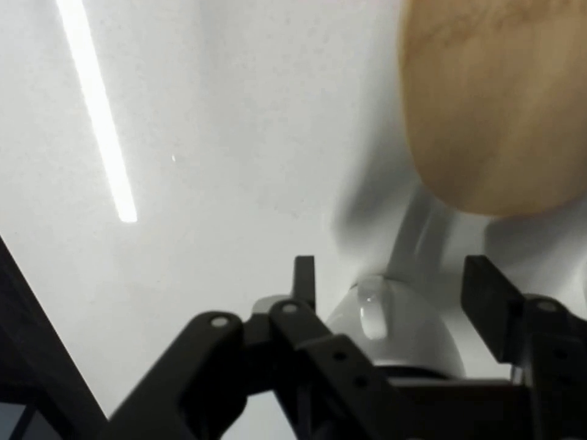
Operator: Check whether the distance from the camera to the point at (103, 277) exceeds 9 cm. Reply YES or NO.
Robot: YES
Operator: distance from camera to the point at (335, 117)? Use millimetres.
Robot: 144 mm
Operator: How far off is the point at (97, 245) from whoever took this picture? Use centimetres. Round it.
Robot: 20 cm
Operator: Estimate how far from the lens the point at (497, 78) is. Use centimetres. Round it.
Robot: 10 cm
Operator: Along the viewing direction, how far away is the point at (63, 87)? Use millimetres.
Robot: 148 mm
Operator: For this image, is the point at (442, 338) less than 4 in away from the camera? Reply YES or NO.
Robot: NO
